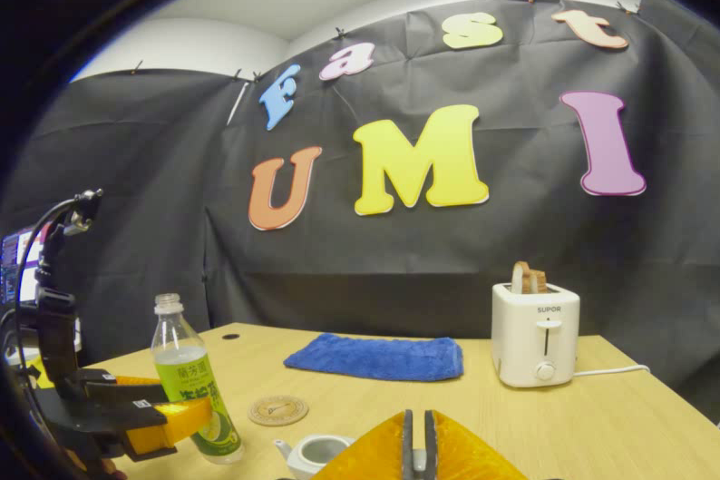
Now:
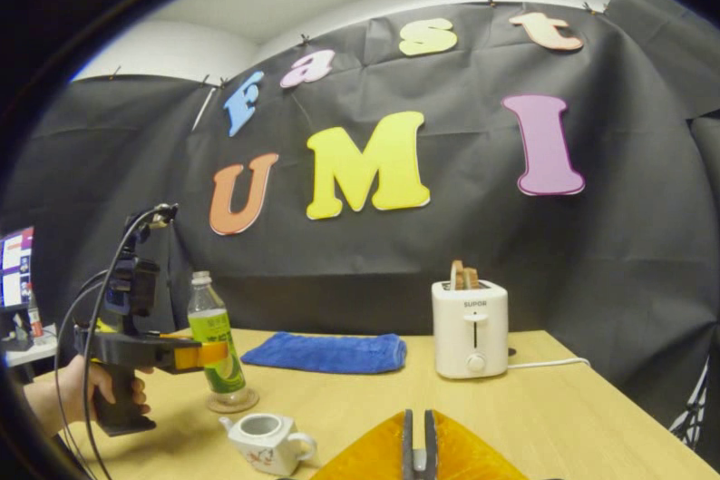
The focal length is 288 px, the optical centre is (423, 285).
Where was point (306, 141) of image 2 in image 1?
[351, 133]
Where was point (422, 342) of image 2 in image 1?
[478, 346]
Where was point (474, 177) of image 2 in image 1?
[535, 174]
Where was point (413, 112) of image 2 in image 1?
[466, 106]
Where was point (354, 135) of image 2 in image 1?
[404, 128]
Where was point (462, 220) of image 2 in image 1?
[523, 219]
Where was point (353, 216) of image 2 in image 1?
[405, 212]
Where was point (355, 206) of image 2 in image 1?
[408, 202]
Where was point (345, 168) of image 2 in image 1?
[396, 162]
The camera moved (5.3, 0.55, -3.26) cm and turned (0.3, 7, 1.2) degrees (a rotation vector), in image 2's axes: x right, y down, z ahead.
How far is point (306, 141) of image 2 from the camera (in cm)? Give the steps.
In image 1: (351, 133)
Lens distortion: too large to triangulate
Depth ≈ 72.5 cm
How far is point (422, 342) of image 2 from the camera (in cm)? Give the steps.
In image 1: (478, 346)
Lens distortion: too large to triangulate
Depth ≈ 66.8 cm
